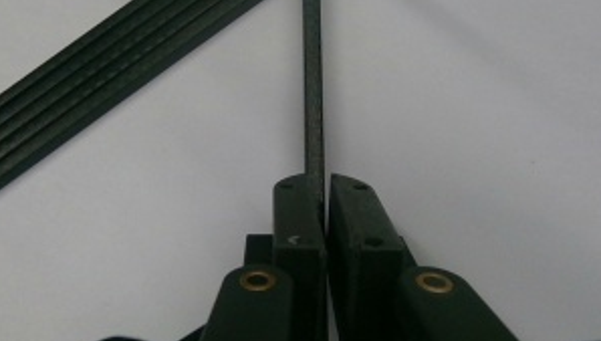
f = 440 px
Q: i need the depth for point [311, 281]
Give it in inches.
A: ~3.0 inches.
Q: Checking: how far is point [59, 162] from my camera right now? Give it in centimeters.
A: ~13.3 centimeters.
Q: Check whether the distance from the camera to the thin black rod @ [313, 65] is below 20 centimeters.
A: Yes.
